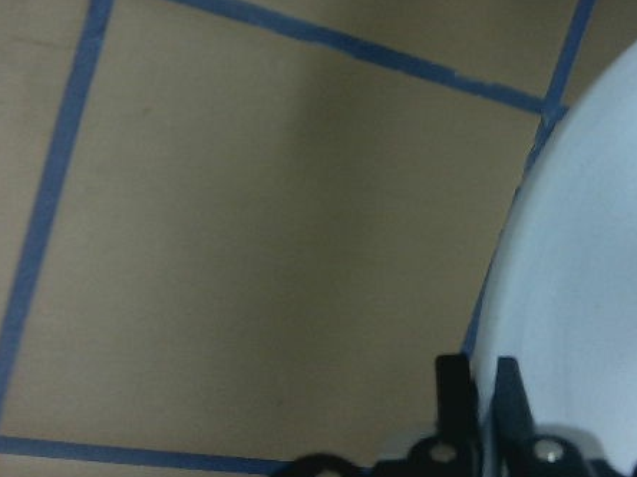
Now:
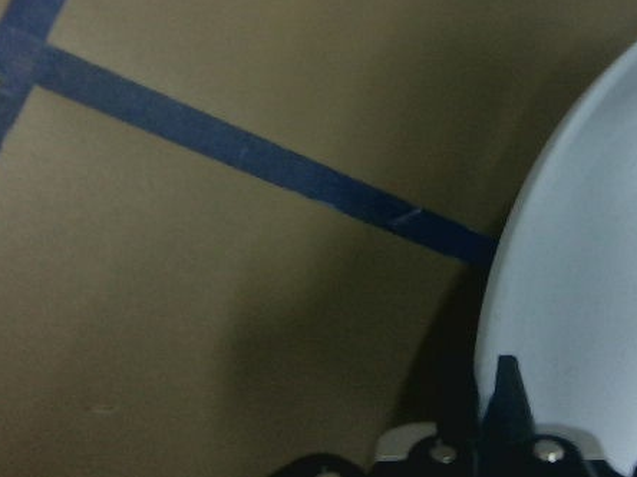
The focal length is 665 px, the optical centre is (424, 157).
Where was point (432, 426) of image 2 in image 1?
on the gripper
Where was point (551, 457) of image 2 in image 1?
on the gripper
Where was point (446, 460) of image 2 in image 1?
on the gripper
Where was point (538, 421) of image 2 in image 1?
on the gripper
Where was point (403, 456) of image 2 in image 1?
on the gripper
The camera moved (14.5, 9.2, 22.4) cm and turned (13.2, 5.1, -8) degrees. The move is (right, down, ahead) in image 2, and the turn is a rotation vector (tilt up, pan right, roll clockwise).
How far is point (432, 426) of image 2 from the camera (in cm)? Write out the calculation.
In image 1: it moves with the camera, so can't triangulate
Depth ≈ 12.4 cm
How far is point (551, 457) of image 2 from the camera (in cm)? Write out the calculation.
In image 1: it moves with the camera, so can't triangulate
Depth ≈ 11.3 cm
